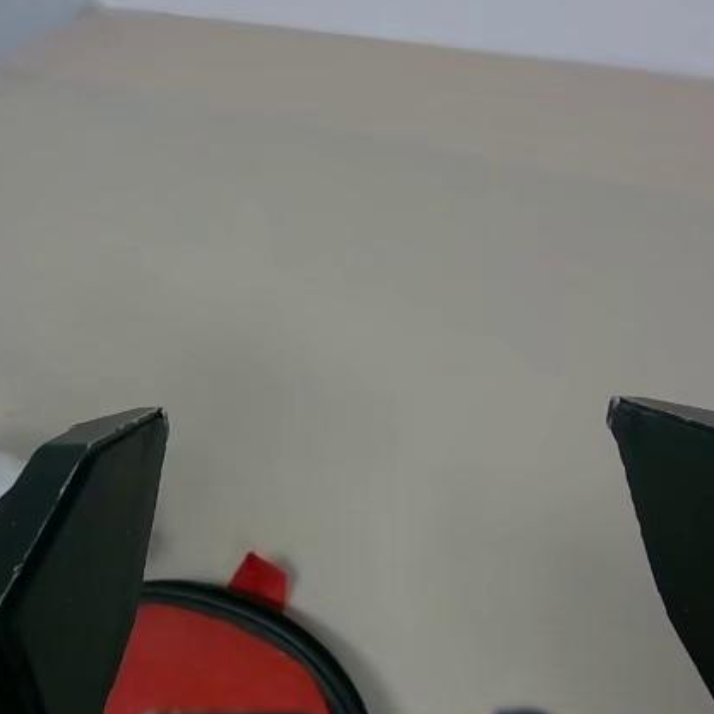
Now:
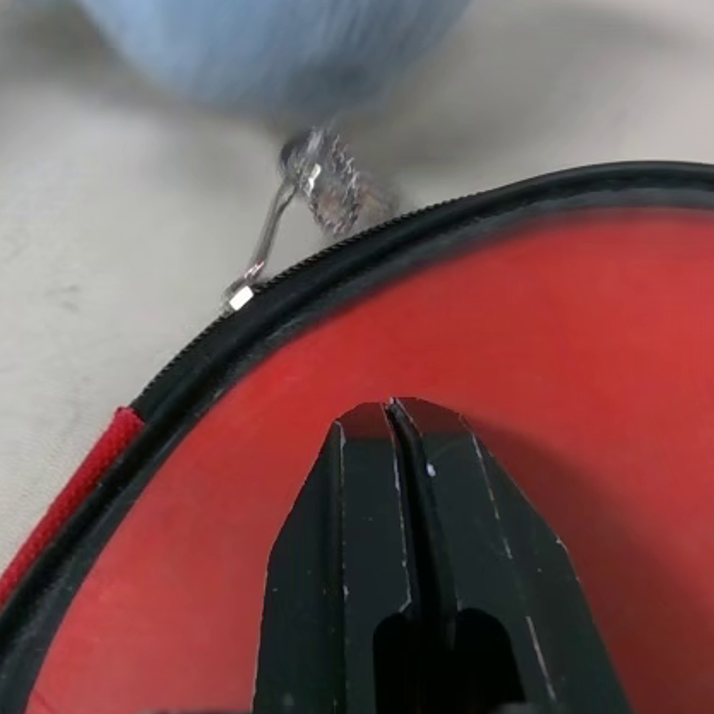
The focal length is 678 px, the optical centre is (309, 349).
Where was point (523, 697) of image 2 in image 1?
on the gripper
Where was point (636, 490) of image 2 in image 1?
[129, 710]
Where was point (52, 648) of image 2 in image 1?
out of view
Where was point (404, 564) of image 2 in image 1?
on the gripper
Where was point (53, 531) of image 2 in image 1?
out of view
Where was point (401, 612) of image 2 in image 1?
on the gripper
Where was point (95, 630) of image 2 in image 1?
out of view
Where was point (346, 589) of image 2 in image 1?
on the gripper
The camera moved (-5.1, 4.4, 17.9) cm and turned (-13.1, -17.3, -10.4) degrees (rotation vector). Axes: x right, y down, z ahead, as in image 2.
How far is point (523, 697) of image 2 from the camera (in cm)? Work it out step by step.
Same point in image 1: it moves with the camera, so can't triangulate
Depth: about 5.4 cm
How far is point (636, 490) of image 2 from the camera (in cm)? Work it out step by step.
Same point in image 1: (129, 710)
Lens distortion: small
Corrected for the turn = (129, 710) rotated by (13.1, 17.3, 10.4) degrees = (302, 504)
Parallax in x = 302 - 636 = -334 px
Pixels from centre = 302 - 309 = -7 px
Depth = (focal length * move right - pixels from centre * move ahead) / parallax = (678 * (-5.1) - (-7) * 17.9) / (-334) = (-3457.8 - (-125.3)) / (-334) = -3332.5 / (-334) = 10.0 cm
